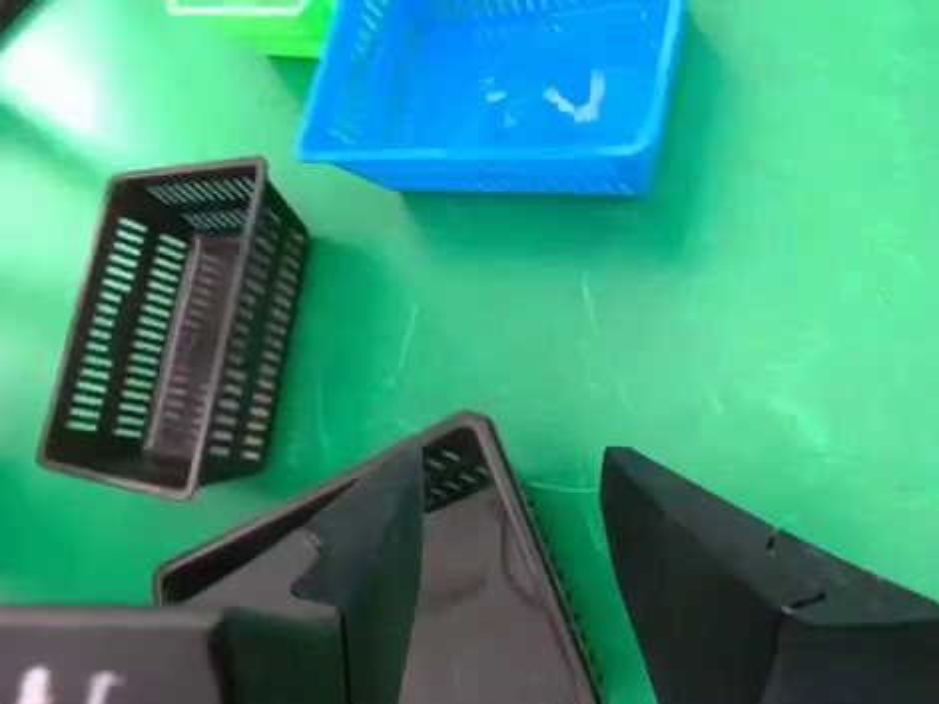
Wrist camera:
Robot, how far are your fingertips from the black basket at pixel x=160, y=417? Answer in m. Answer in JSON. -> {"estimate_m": 0.298}
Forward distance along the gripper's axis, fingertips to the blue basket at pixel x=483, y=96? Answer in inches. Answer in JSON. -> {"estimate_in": 9.1}
